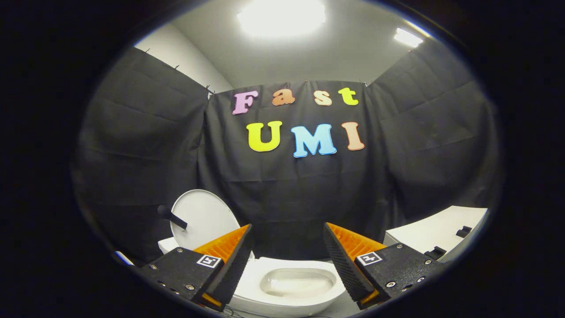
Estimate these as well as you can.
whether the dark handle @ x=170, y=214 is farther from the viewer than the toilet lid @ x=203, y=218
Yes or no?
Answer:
no
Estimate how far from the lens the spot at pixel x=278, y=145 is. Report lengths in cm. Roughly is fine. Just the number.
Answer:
117
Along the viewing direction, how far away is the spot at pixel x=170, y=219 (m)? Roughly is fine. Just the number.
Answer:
0.29
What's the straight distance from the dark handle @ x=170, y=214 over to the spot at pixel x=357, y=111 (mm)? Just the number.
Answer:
1531
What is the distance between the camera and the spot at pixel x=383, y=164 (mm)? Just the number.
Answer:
1021
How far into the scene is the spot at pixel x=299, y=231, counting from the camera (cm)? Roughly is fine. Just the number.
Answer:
107
